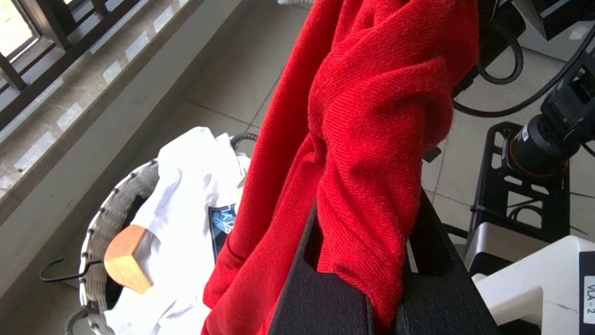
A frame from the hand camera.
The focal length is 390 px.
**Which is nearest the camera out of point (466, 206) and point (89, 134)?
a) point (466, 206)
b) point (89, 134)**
b

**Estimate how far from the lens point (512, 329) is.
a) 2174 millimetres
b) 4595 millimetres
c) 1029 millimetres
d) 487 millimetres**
d

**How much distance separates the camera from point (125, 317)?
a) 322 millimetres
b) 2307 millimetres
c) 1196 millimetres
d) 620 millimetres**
d

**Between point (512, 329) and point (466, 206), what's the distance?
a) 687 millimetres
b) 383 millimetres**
a

